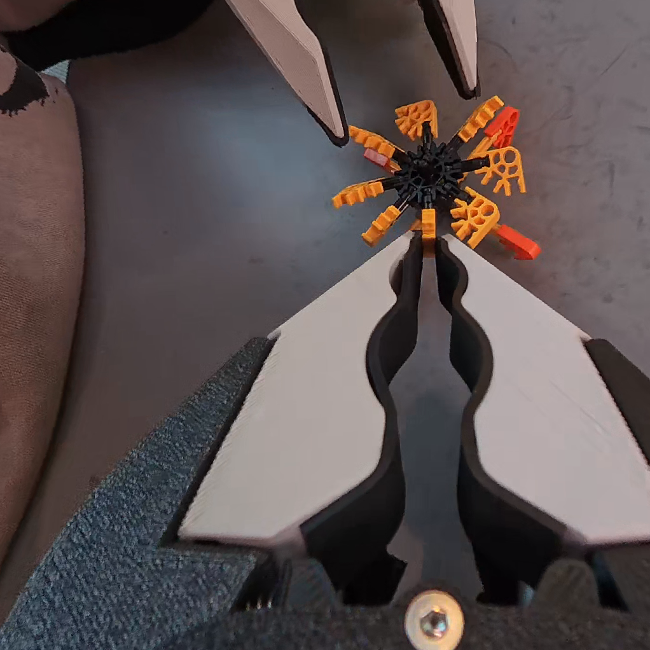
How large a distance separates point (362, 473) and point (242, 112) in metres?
0.220

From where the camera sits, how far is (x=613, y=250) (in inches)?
5.69

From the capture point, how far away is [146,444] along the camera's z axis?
0.084 metres

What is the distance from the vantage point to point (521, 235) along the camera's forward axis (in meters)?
0.151

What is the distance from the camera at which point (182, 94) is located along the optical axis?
27.9 centimetres

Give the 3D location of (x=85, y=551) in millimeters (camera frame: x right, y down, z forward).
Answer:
(-27, 27, 71)

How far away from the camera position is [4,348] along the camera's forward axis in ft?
0.759

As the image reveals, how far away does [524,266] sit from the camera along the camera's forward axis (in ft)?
0.521

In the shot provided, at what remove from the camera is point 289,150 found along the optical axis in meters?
0.229

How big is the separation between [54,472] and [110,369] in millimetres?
44

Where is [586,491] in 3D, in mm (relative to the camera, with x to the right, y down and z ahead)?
(36, 22, 65)

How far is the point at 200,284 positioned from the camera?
9.10 inches

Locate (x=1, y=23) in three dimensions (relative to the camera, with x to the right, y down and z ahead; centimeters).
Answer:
(-17.9, -17.6, 33.2)

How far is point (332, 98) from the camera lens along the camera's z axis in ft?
0.508
